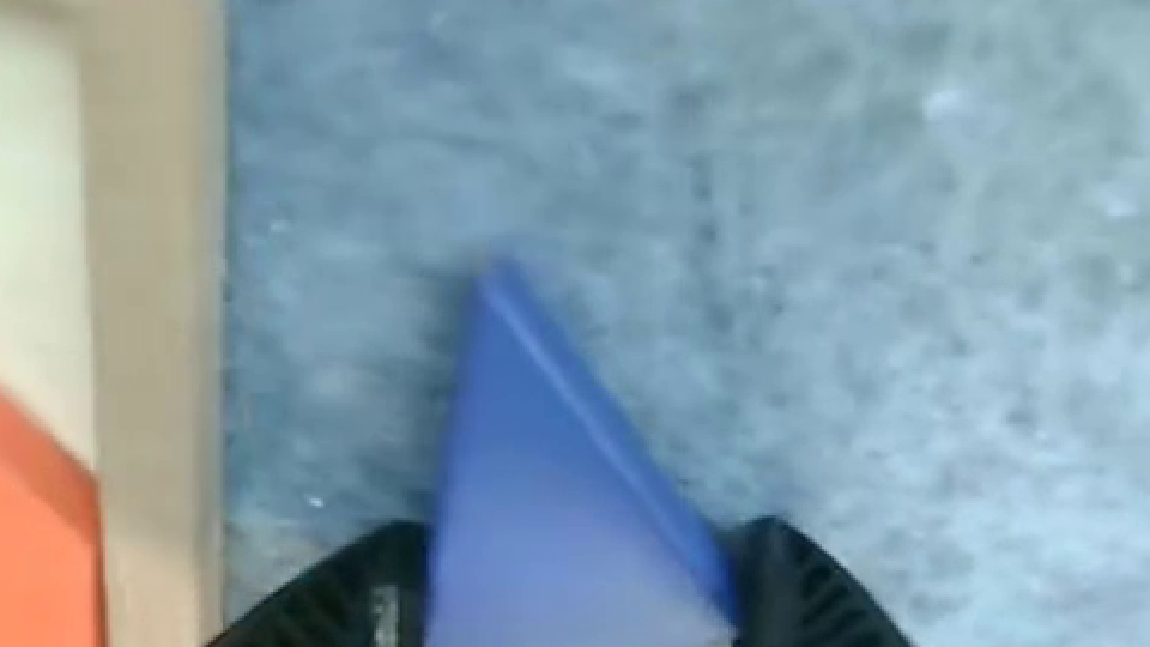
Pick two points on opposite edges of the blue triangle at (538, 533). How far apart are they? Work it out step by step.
Actual span ≈ 3.0 cm
Opposite edges: (434, 518), (726, 560)
Span in pixels = √((726 − 434)² + (560 − 518)²) = 295 px
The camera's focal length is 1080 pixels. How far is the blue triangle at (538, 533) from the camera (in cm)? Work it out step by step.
Distance from the camera = focal length × actual span ÷ span in pixels = 1080 × 3.0 ÷ 295 = 11.0 cm
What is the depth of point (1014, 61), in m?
0.09
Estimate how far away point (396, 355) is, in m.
0.11
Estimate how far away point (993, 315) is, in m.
0.10
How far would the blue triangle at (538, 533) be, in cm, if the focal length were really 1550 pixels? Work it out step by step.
Distance from the camera = focal length × actual span ÷ span in pixels = 1550 × 3.0 ÷ 295 = 15.8 cm
